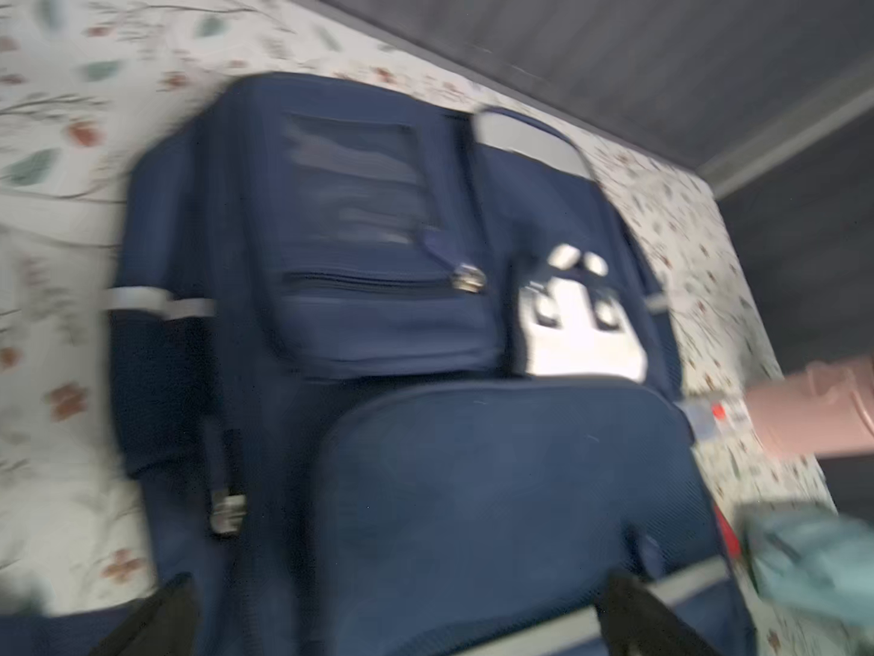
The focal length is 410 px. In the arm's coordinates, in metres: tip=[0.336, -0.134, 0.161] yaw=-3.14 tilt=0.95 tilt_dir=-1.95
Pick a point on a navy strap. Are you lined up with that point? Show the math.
Navy strap: pixel (17, 641)
Going straight down, the gripper lands at: (319, 578)
Gap right in the picture ≈ -0.095 m
Gap up in the picture ≈ -0.024 m
Picture right, in the arm's axes = (cos(yaw), sin(yaw)) = (cos(-3.14), sin(-3.14)) = (-1.000, -0.002)
Picture up, in the arm's axes = (-sin(yaw), cos(yaw)) = (0.002, -1.000)
Move = gap right × picture right + gap up × picture up = -0.095 × (-1.000, -0.002) + (-0.024) × (0.002, -1.000) = (0.095, 0.024) m
New position = tip + move = (0.336, -0.134) + (0.095, 0.024) = (0.431, -0.110) m
Length of the move = √(0.095² + 0.024²) = 0.098 m
Lined up (within 0.02 m)? 0.098 ≥ 0.02, so no
